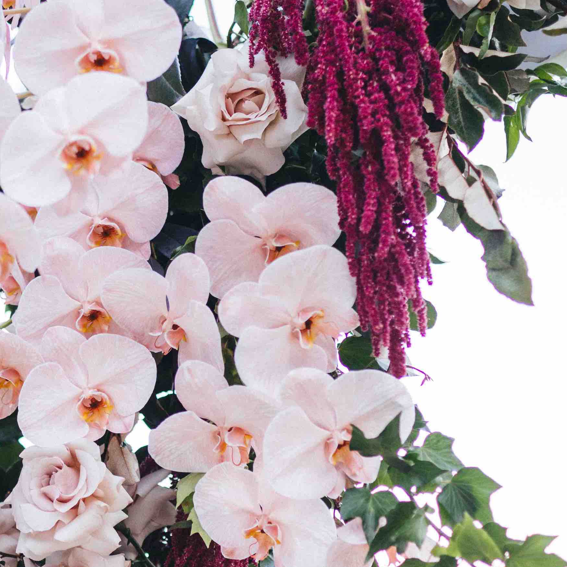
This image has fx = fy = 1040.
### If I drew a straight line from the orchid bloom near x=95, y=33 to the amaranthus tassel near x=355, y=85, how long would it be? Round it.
It comes to 6 in.

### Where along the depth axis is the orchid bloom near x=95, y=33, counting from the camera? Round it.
Estimated at 23 in.

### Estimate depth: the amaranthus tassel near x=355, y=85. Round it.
20 in or so.

